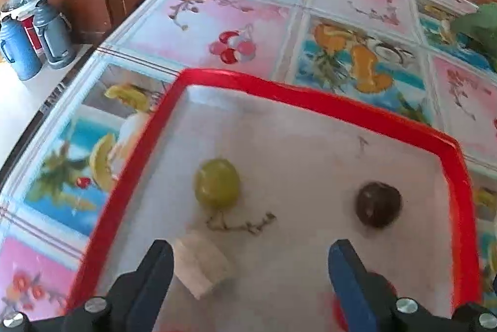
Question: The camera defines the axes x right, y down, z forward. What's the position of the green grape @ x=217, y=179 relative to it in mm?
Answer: (-17, 7, 153)

